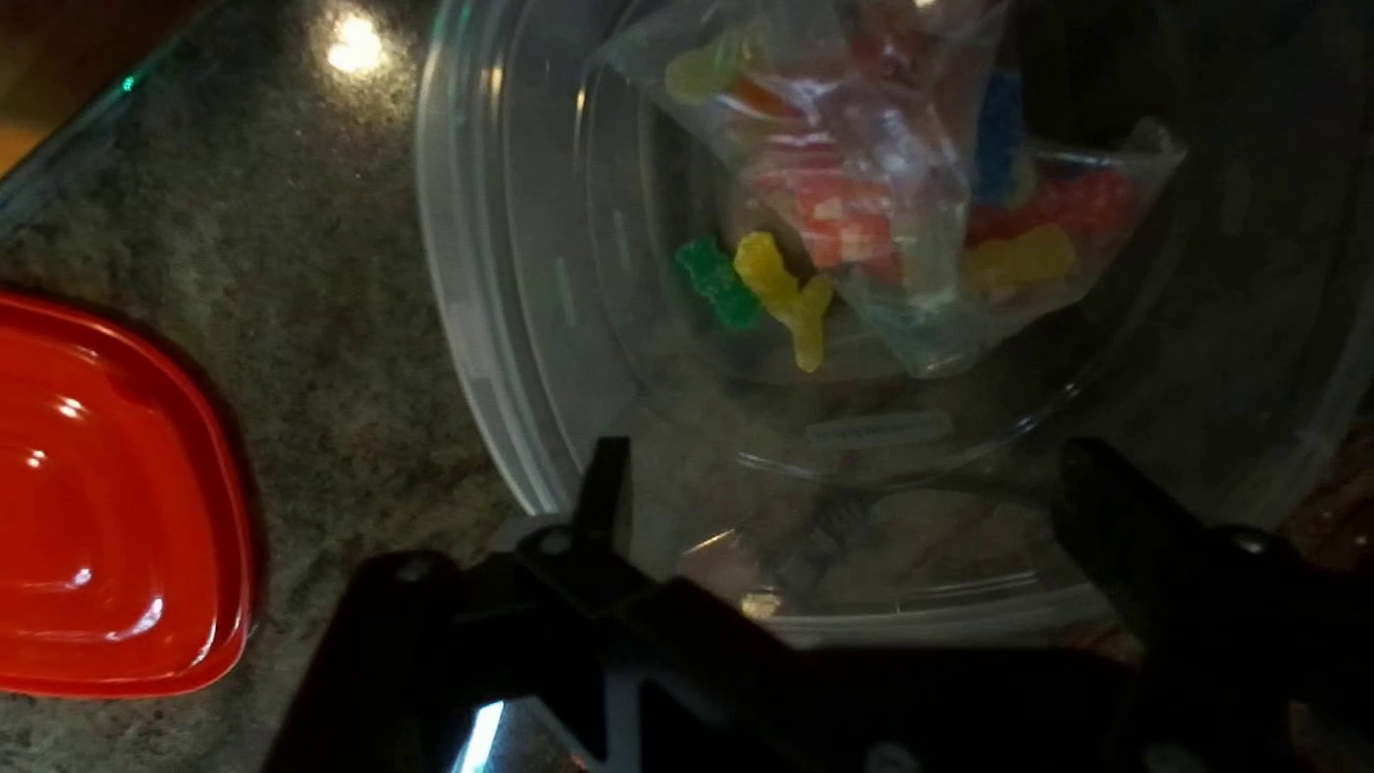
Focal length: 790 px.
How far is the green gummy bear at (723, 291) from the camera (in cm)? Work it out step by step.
Actual size ≈ 3.1 cm
Opposite edges: (690, 240), (747, 329)
Apparent size = √((747 - 690)² + (329 - 240)²) = 106 px
Distance = focal length · actual size / apparent size = 790 · 3.1 / 106 = 23.1 cm
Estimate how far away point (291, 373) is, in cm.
23.9
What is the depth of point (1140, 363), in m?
0.225
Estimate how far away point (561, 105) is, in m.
0.199
